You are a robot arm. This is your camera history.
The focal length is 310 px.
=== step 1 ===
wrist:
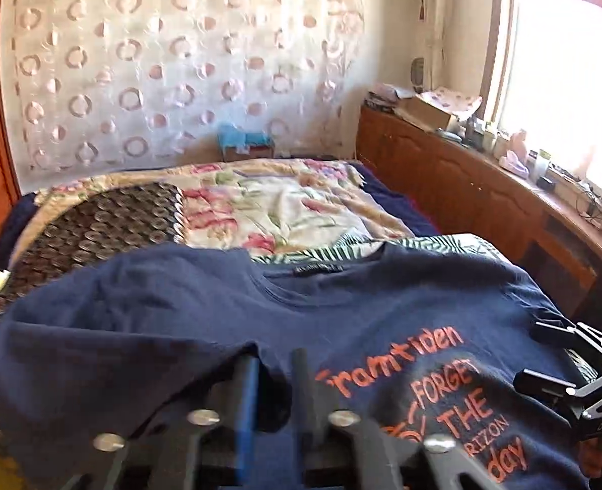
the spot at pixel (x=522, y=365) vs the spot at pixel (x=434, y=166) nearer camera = The spot at pixel (x=522, y=365)
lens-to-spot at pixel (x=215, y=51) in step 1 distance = 1520 millimeters
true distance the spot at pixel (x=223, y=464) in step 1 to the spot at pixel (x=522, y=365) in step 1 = 365 millimeters
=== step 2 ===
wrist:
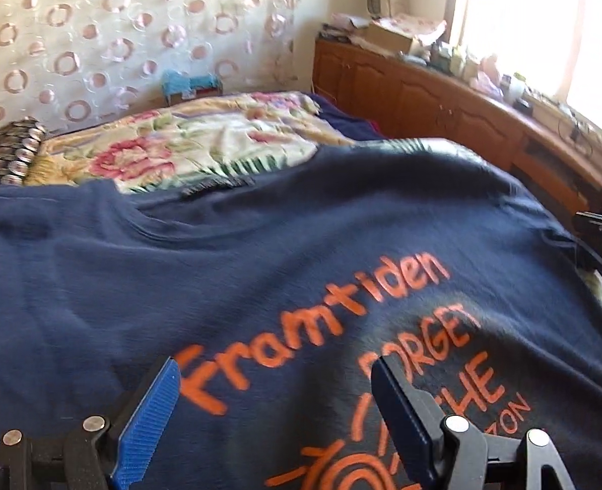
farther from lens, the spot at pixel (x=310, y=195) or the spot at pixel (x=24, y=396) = The spot at pixel (x=310, y=195)
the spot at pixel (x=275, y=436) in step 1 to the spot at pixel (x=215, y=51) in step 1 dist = 1902 millimeters
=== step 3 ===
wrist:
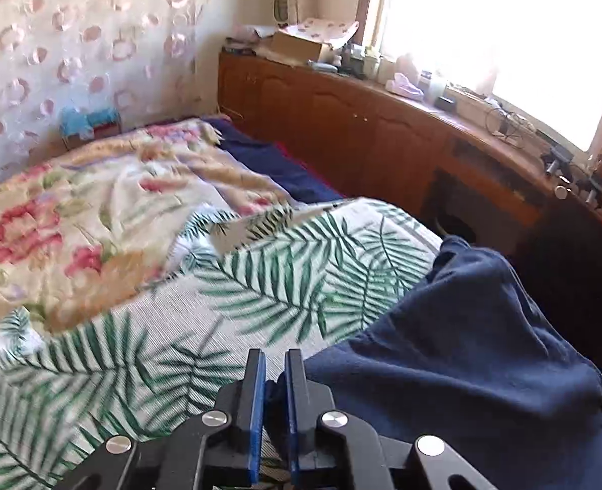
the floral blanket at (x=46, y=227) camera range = 562 millimeters
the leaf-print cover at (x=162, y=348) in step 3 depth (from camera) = 166 millimeters
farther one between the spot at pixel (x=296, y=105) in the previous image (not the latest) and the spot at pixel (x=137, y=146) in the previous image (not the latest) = The spot at pixel (x=296, y=105) in the previous image (not the latest)
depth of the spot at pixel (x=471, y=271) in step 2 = 206 millimeters
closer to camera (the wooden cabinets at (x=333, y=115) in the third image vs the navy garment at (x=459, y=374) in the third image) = The navy garment
